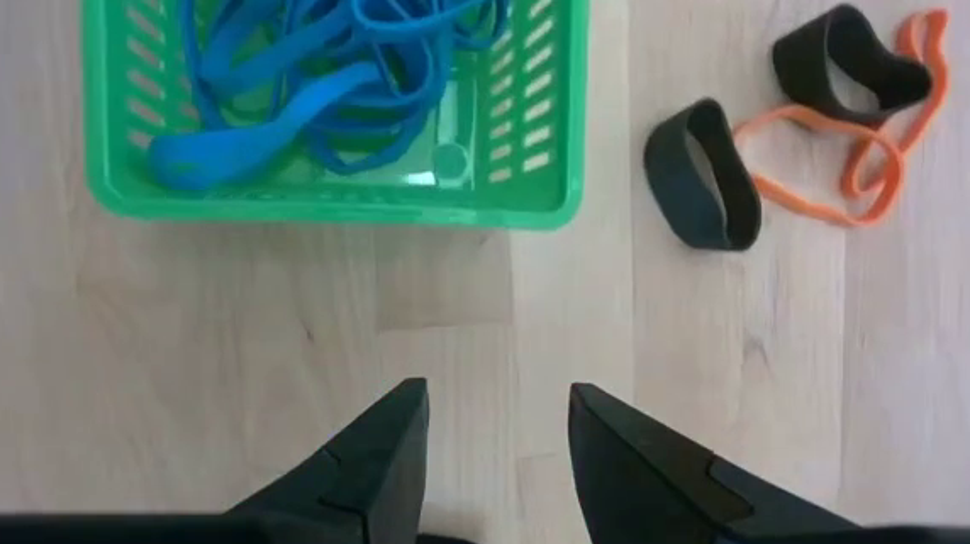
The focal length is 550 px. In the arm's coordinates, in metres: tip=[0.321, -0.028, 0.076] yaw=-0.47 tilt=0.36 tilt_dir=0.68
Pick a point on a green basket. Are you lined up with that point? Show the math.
Green basket: at (489, 170)
Going straight down, the gripper lands at: (444, 352)
Gap right in the picture: about 0.013 m
Gap up in the picture: about 0.061 m
Picture right, in the arm's axes = (cos(yaw), sin(yaw)) = (cos(-0.47), sin(-0.47)) = (0.892, -0.453)
Picture up, in the arm's axes = (-sin(yaw), cos(yaw)) = (0.453, 0.892)
Move = gap right * picture right + gap up * picture up = 0.013 * (0.892, -0.453) + 0.061 * (0.453, 0.892) = (0.039, 0.049) m
Target = tip + move = (0.321, -0.028) + (0.039, 0.049) = (0.360, 0.021) m
Distance to move = sqrt(0.039^2 + 0.049^2) = 0.063 m
Lined up (within 0.02 m)? 0.063 >= 0.02, so no
